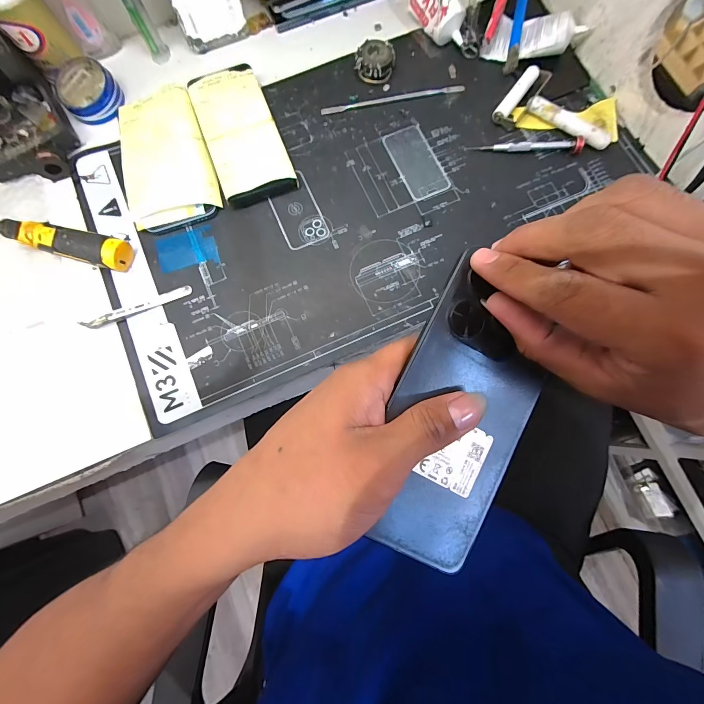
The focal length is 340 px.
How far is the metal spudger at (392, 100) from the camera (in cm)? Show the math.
Edges: (320, 111), (465, 88)
True size ≈ 16.9 cm
Apparent size = sqrt((465 - 320)^2 + (111 - 88)^2) = 147 px
Depth = focal length * true size / apparent size = 340 * 16.9 / 147 = 39.1 cm
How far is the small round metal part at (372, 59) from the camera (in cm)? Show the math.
Edges: (375, 39), (375, 84)
True size ≈ 5.3 cm
Apparent size = 84 - 39 = 45 px
Depth = focal length * true size / apparent size = 340 * 5.3 / 45 = 40.0 cm
